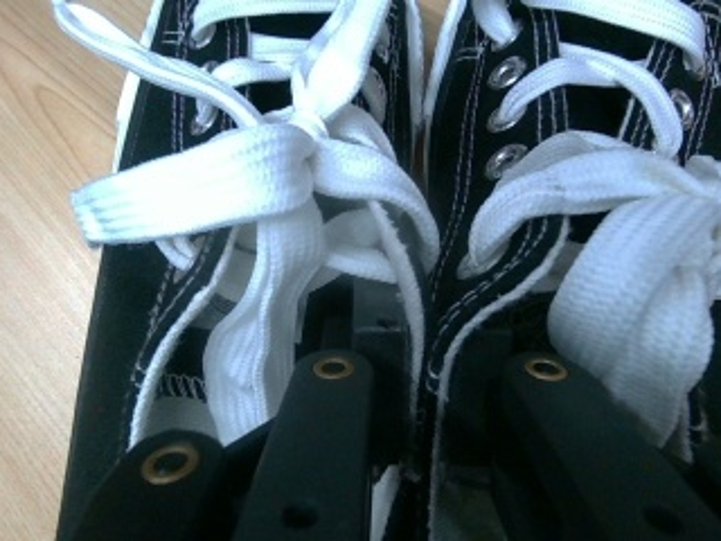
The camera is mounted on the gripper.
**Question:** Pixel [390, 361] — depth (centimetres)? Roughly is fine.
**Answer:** About 8 centimetres from the camera.

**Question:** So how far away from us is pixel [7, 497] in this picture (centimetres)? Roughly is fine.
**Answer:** About 17 centimetres from the camera.

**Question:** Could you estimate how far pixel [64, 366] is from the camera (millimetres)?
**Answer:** Maybe 182 millimetres.

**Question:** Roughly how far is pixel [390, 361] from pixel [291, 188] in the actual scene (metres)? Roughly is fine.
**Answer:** About 0.03 metres, straight-line.

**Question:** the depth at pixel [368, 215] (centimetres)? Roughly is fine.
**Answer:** About 9 centimetres.

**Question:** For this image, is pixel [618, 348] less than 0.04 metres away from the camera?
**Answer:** nope

